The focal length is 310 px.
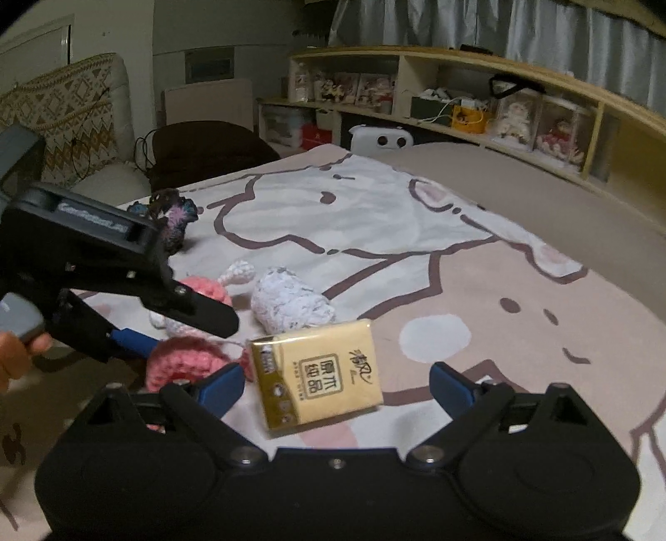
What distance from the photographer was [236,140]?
1010 millimetres

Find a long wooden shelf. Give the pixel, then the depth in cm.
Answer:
[479, 104], 84.5 cm

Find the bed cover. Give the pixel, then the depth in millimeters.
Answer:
(416, 233), 359 millimeters

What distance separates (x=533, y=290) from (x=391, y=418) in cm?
21.8

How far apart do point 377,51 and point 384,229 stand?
98.4 centimetres

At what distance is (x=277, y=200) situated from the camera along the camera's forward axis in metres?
0.398

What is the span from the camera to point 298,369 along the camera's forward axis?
16.4 centimetres

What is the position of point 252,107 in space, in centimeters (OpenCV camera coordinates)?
(-50.3, -105.3, 152.1)

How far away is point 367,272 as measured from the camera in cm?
29.3

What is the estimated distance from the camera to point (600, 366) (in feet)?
0.669

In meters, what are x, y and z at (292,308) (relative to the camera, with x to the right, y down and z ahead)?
(-0.031, 0.013, 0.201)

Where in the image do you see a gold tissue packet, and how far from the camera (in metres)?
[319,377], 0.167 metres

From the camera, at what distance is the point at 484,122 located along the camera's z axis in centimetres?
86.0

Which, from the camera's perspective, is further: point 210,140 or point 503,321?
point 210,140

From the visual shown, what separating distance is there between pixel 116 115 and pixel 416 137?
1.289m

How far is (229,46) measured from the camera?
5.259 feet

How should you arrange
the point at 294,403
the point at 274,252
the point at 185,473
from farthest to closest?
the point at 274,252 → the point at 294,403 → the point at 185,473

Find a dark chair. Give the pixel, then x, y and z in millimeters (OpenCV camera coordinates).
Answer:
(200,150), at (-497, -495, 947)

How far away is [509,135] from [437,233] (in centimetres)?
75.3

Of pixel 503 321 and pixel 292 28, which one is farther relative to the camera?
pixel 292 28

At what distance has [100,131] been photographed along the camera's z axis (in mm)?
918

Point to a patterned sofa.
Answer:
[67, 112]
